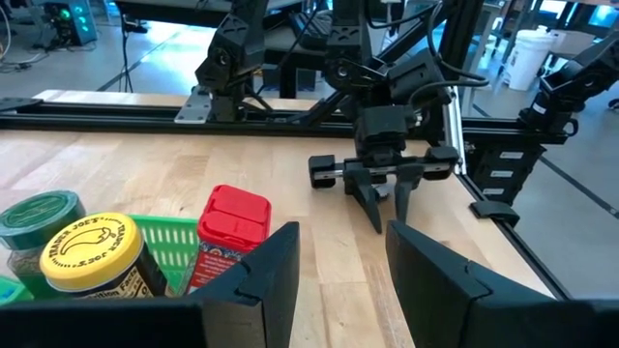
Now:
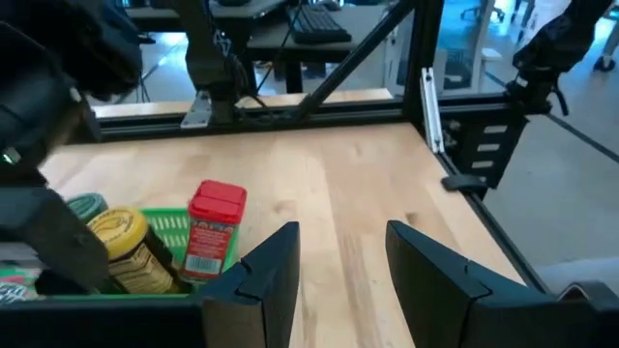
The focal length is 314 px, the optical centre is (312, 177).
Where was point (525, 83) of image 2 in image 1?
[543, 111]
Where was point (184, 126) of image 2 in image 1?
[178, 121]
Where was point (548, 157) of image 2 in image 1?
[528, 188]
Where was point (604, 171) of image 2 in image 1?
[579, 206]
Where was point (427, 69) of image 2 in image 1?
[451, 86]
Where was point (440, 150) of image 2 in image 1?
[462, 172]
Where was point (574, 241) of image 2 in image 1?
[554, 273]
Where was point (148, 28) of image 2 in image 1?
[141, 15]
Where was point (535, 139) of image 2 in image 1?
hidden
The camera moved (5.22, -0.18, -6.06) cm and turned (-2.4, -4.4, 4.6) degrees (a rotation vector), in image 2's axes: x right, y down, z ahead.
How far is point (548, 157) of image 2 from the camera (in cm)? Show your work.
In image 1: (528, 188)
Lens distortion: small
Corrected for the turn = (528, 188) rotated by (2.4, 4.4, -4.6) degrees = (565, 156)
Parallax in x = 565 - 548 = 17 px
Pixels from centre = 565 - 312 = 253 px
Depth = (focal length · move right - pixels from centre · move ahead) / parallax = (314 · 5.22 - 253 · (-6.06)) / 17 = (1639.08 - (-1533.18)) / 17 = 3172.26 / 17 = 186.6 cm
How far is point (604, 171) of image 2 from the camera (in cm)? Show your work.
In image 1: (579, 206)
Lens distortion: small
Corrected for the turn = (579, 206) rotated by (2.4, 4.4, -4.6) degrees = (624, 170)
Parallax in x = 624 - 604 = 20 px
Pixels from centre = 624 - 312 = 312 px
Depth = (focal length · move right - pixels from centre · move ahead) / parallax = (314 · 5.22 - 312 · (-6.06)) / 20 = (1639.08 - (-1890.72)) / 20 = 3529.8 / 20 = 176.5 cm
